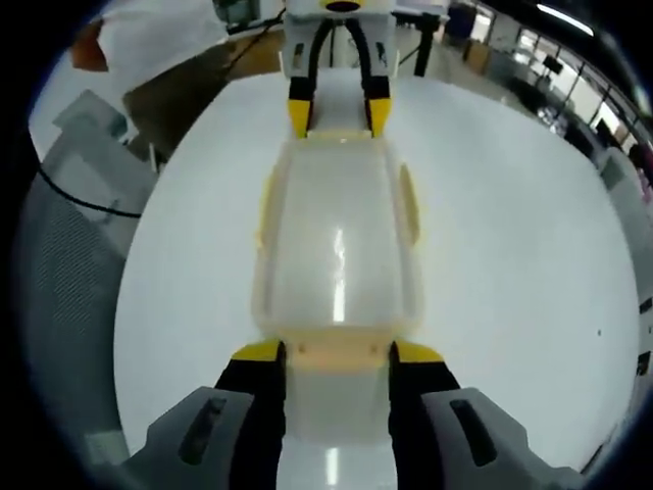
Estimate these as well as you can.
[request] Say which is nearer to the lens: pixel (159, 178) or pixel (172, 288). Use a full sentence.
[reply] From the camera's viewpoint, the closer of pixel (159, 178) and pixel (172, 288) is pixel (172, 288).
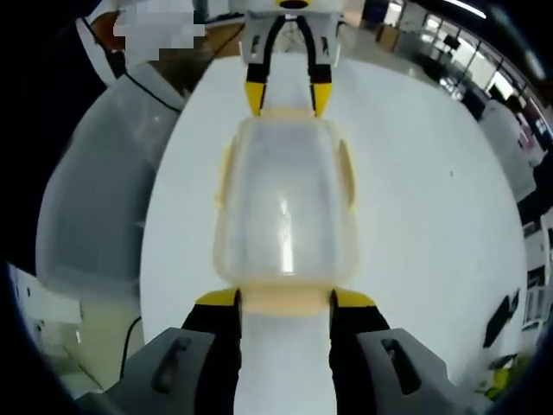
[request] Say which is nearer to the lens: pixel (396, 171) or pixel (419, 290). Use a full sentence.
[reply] From the camera's viewpoint, the closer of pixel (396, 171) and pixel (419, 290) is pixel (419, 290).
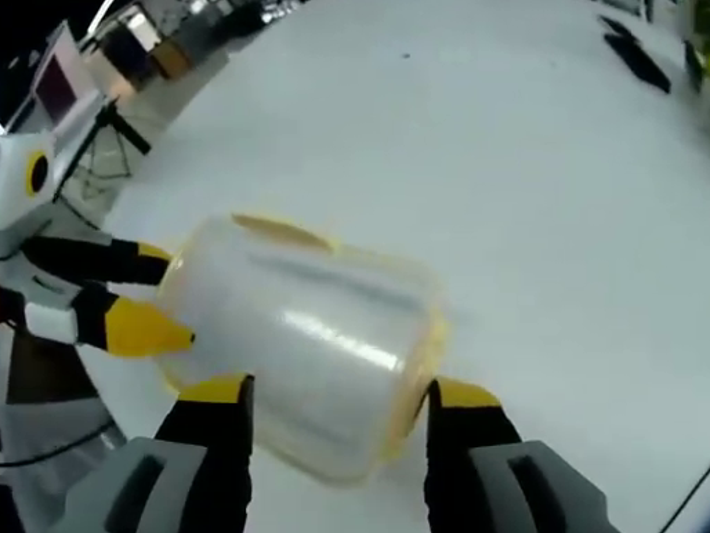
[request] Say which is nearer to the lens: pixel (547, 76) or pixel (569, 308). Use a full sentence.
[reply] From the camera's viewpoint, the closer of pixel (547, 76) and pixel (569, 308) is pixel (569, 308).
